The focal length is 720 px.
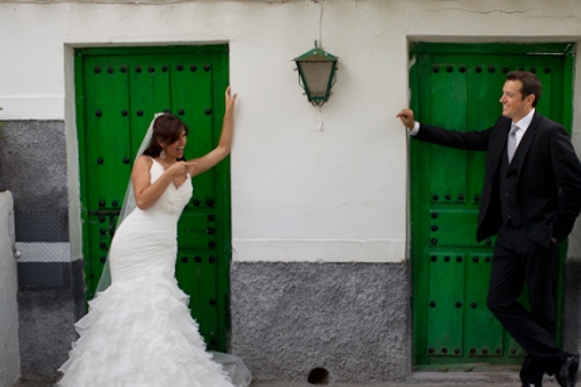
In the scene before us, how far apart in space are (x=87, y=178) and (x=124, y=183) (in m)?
0.26

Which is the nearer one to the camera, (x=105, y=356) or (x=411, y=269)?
(x=105, y=356)

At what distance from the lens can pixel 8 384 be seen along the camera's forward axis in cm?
472

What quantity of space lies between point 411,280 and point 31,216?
2571 millimetres

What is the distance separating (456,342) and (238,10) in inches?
105

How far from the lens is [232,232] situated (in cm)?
469

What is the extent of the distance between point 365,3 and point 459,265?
1.84m

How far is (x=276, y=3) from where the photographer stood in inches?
179

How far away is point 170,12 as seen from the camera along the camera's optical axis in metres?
4.61

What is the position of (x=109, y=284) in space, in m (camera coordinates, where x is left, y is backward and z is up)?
(1.12, -4.45, -0.56)

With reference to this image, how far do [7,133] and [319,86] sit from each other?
207 centimetres

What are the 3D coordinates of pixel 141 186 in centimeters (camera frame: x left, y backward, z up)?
(86, -417, 4)

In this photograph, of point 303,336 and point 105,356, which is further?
point 303,336

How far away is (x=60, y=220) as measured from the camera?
188 inches

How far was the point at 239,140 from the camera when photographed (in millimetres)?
4641

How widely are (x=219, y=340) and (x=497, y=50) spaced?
2.73 metres

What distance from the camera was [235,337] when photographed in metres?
4.78

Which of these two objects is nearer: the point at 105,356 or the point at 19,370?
the point at 105,356

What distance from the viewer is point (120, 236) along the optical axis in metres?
4.24

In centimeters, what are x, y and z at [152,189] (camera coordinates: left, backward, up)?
(78, -412, 2)

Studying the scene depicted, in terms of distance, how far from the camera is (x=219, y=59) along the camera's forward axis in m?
4.78
